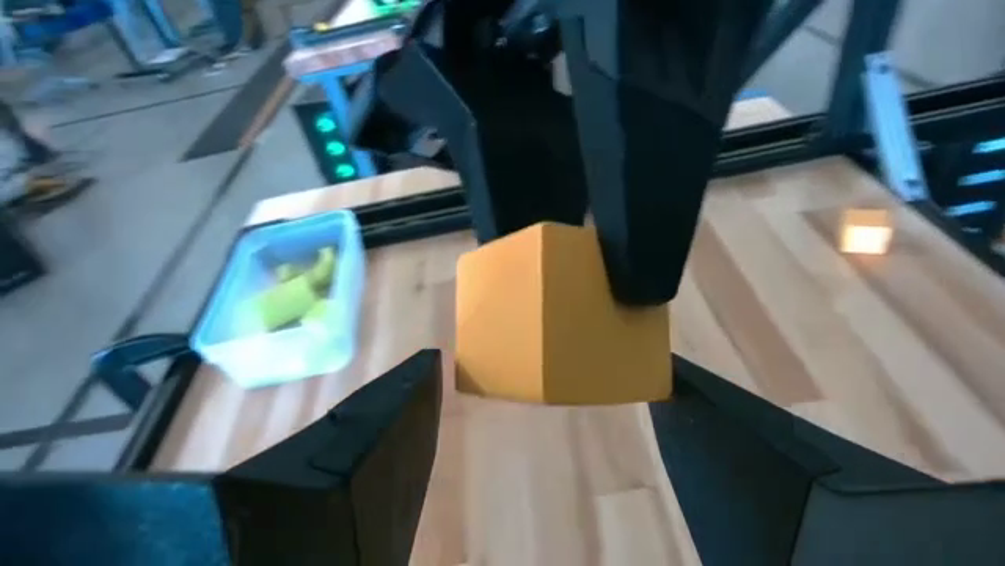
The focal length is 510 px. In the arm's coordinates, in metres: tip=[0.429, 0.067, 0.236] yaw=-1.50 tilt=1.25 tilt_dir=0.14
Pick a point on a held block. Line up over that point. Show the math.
Held block: at (559, 315)
Going straight down, the gripper lands at: (552, 376)
Gap right in the picture ≈ 0.004 m
Gap up in the picture ≈ -0.010 m (measured in the arm's xy plane; from this camera angle, the point appears above the landing spot)
Picture right, in the arm's axes = (cos(yaw), sin(yaw)) = (cos(-1.50), sin(-1.50)) = (0.071, -0.997)
Picture up, in the arm's axes = (-sin(yaw), cos(yaw)) = (0.997, 0.071)
Move = gap right × picture right + gap up × picture up = 0.004 × (0.071, -0.997) + (-0.010) × (0.997, 0.071) = (-0.010, -0.005) m
Target = tip + move = (0.429, 0.067) + (-0.010, -0.005) = (0.419, 0.062) m
Length of the move = √((-0.010)² + (-0.005)²) = 0.011 m
Lined up before the move (within 0.02 m)? 0.011 < 0.02, so yes
